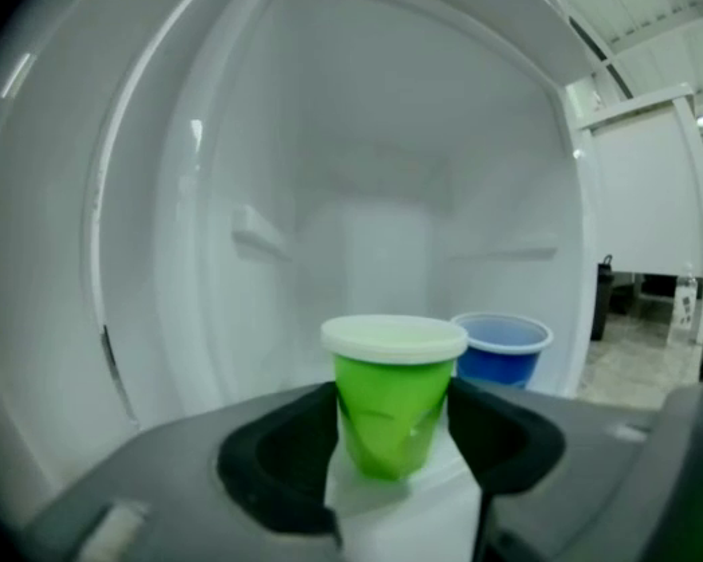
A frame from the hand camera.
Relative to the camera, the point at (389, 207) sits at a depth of 9.0 in.
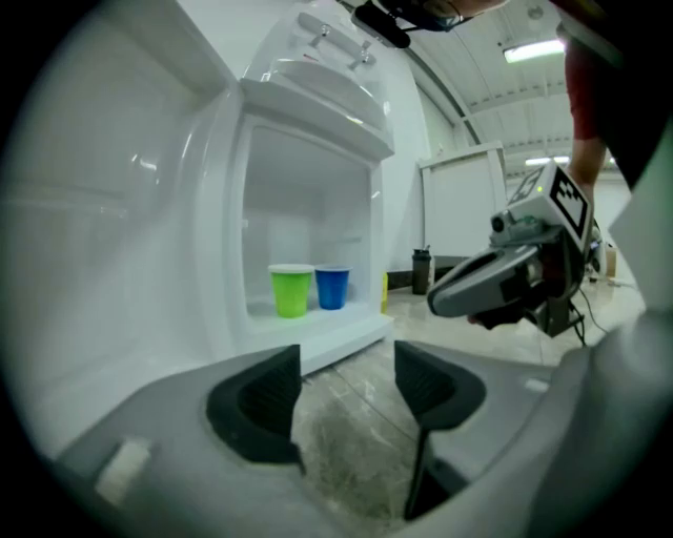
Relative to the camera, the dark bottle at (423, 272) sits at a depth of 28.2 in.
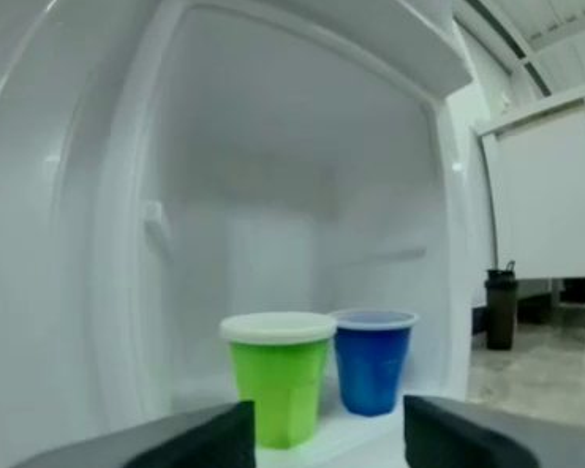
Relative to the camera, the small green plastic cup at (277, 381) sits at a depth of 4.7 in.
